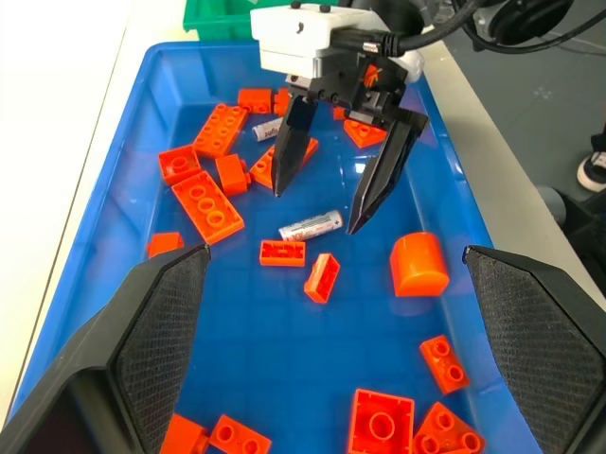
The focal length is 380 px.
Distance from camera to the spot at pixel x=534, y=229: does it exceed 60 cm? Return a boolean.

false

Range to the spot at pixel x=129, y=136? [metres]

0.256 m

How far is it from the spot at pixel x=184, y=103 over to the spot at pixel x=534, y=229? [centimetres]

32.3 cm

